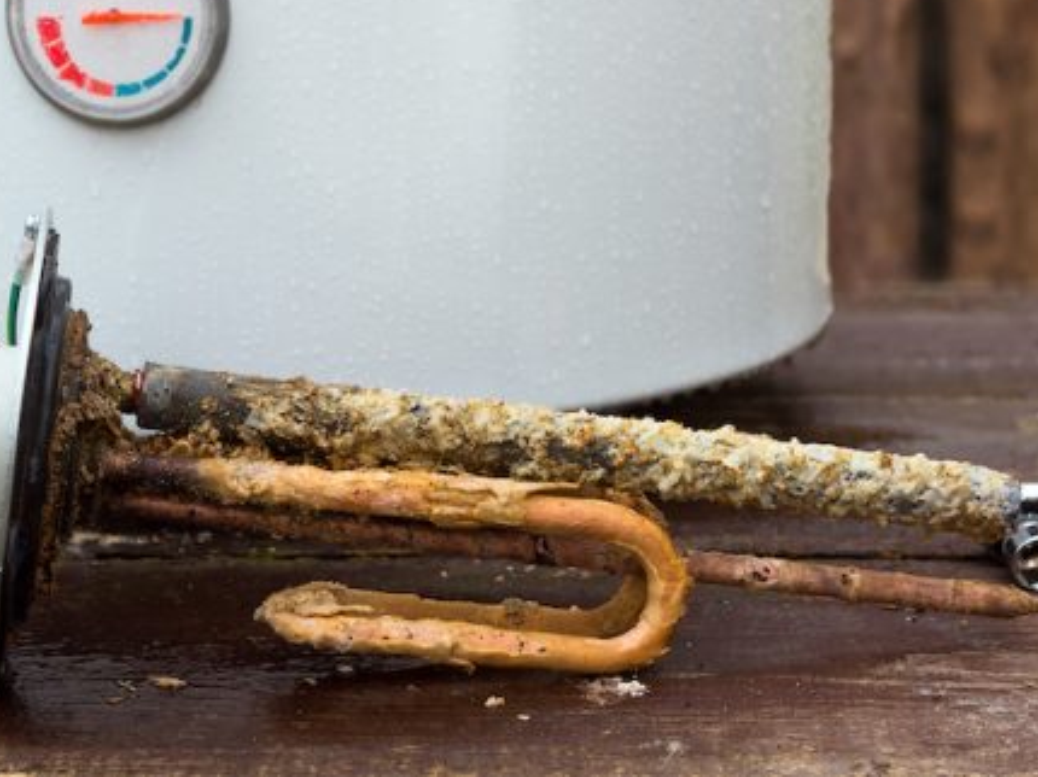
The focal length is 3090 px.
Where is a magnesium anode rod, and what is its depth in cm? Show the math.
Location: (563, 452)
Edge pixels: (129, 401), (1012, 503)
Span in pixels = √((1012 - 129)² + (503 - 401)²) = 889 px
Physical span ≈ 25.3 cm
Depth = focal length · physical span / span in pixels = 3090 · 25.3 / 889 = 87.9 cm
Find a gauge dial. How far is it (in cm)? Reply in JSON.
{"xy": [117, 13], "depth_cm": 96.8}
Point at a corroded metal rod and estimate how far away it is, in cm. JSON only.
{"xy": [566, 553], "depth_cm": 87.0}
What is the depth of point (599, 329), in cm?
102.2
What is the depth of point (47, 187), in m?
0.984
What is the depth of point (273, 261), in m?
0.984
